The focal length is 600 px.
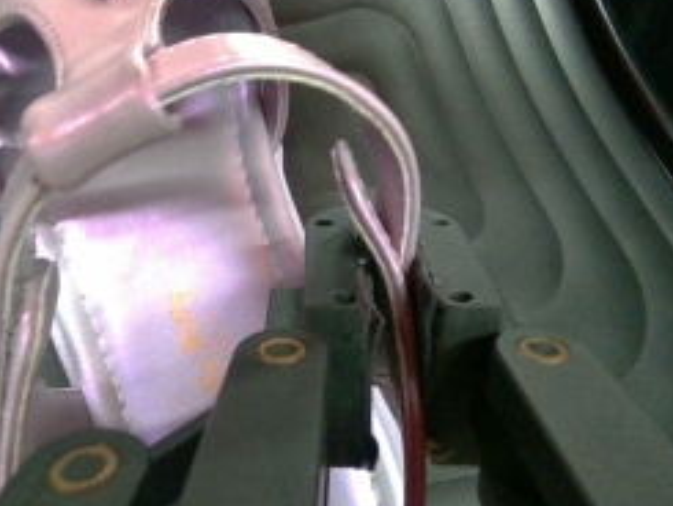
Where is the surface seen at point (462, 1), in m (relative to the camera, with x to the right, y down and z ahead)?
(0.043, -0.085, 0.199)

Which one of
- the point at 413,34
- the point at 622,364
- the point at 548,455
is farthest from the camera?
the point at 413,34

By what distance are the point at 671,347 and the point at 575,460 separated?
0.136 meters

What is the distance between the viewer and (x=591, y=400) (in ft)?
0.216

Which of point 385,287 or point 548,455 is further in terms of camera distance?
point 385,287

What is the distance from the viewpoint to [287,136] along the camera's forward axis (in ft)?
0.528

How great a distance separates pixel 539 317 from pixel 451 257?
3.29 inches

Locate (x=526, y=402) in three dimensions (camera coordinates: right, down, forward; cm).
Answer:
(2.0, 1.6, 6.6)

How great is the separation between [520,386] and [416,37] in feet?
0.485

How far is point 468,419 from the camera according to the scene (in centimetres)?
8.5

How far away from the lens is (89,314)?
0.121 m

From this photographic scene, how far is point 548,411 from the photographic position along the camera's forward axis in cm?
6.4

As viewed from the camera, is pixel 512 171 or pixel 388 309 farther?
pixel 512 171

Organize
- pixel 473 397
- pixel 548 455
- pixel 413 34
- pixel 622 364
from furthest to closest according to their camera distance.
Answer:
pixel 413 34
pixel 622 364
pixel 473 397
pixel 548 455

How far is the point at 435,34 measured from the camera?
7.56 inches

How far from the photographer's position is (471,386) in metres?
0.084

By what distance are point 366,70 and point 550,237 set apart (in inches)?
2.93

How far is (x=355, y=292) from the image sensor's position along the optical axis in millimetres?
84

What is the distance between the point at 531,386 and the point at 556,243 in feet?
0.385

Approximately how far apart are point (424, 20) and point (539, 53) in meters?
0.042

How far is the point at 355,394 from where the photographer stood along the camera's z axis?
82mm

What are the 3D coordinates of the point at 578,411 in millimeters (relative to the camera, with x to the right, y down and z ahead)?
(25, 17, 64)
